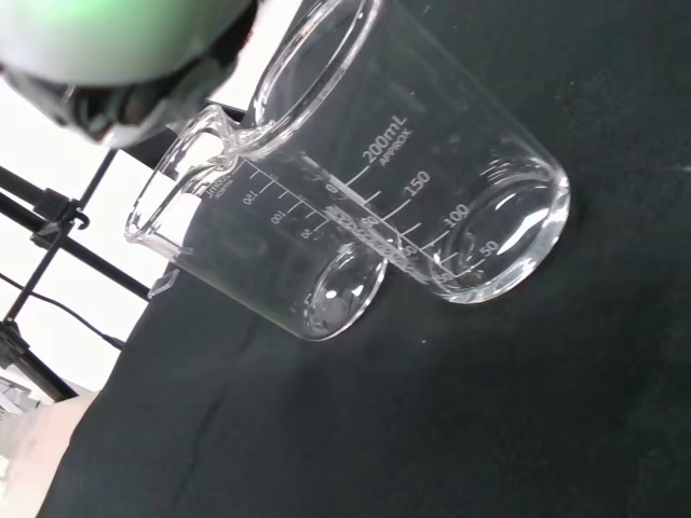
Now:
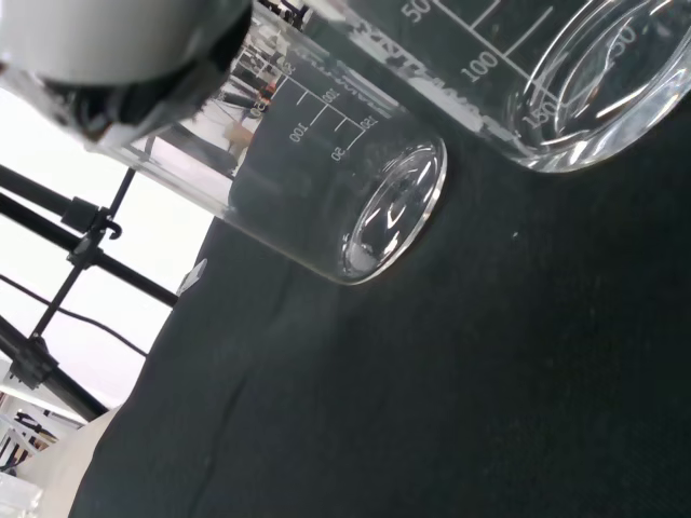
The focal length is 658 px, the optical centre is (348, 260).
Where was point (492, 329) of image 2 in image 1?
[404, 405]
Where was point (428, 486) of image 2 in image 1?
[355, 505]
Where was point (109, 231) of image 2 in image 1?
[78, 222]
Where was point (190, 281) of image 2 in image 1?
[161, 286]
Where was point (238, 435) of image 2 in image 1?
[215, 444]
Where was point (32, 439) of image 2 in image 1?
out of view
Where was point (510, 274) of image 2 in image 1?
[418, 368]
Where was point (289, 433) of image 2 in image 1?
[259, 450]
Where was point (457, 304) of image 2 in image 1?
[384, 380]
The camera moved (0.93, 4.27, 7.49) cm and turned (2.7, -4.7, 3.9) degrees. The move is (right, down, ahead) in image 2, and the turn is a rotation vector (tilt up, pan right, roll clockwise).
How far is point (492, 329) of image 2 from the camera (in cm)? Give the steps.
In image 1: (404, 405)
Lens distortion: small
Corrected for the turn = (404, 405) rotated by (-2.7, 4.7, -3.9) degrees = (471, 434)
Parallax in y = 434 − 329 = 105 px
Pixels from centre = 434 − 260 = 174 px
Depth = (focal length × move down − pixels from centre × move ahead) ÷ parallax = (658 × 4.27 − 174 × 7.49) ÷ 105 = (2809.66 − 1303.26) ÷ 105 = 1506.4 ÷ 105 = 14.3 cm
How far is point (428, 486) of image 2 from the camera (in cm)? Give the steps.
In image 1: (355, 505)
Lens distortion: small
Corrected for the turn = (355, 505) rotated by (-2.7, 4.7, -3.9) degrees = (428, 539)
Parallax in y = 539 − 486 = 53 px
Pixels from centre = 539 − 260 = 279 px
Depth = (focal length × move down − pixels from centre × move ahead) ÷ parallax = (658 × 4.27 − 279 × 7.49) ÷ 53 = (2809.66 − 2089.71) ÷ 53 = 719.95 ÷ 53 = 13.6 cm
